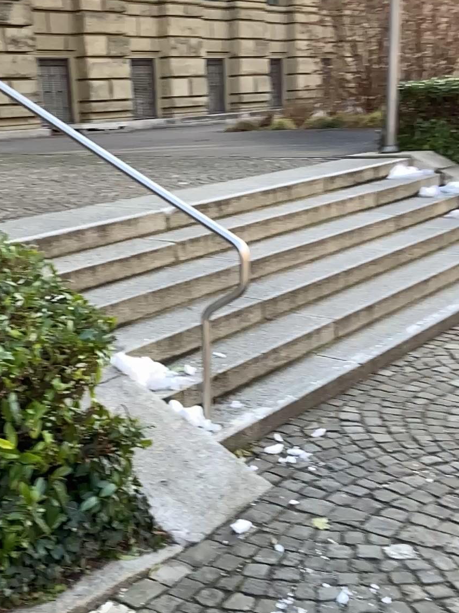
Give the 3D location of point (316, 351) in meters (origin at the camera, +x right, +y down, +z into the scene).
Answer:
(0.50, 0.26, 5.02)

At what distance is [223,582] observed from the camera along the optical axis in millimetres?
2938

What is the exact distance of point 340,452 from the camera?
398cm

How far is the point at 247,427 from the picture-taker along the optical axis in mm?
4100

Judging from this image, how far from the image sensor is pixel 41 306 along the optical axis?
303 centimetres

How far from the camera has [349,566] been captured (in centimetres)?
303

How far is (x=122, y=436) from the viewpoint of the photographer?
3034 millimetres

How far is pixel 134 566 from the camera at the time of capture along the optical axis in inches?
118

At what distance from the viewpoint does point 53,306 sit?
3.08m

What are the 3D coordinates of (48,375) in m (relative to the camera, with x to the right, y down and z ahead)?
(-0.61, 0.23, 2.88)

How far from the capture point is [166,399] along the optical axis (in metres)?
3.94

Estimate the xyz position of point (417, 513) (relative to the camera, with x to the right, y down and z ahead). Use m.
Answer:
(0.74, 0.82, 3.41)
